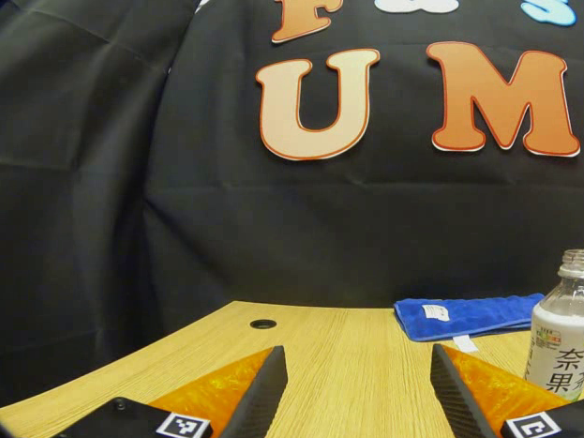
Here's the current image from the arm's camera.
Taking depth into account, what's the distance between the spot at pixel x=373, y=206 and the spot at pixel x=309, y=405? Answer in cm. Approx. 48.7 centimeters.
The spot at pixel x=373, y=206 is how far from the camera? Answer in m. Approx. 0.651 meters.
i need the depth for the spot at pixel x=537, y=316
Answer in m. Approx. 0.144 meters.
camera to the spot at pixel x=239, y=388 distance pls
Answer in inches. Approx. 4.3 inches.
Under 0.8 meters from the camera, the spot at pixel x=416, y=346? Yes.
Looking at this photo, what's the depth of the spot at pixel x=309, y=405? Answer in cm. Approx. 29.6 centimeters.
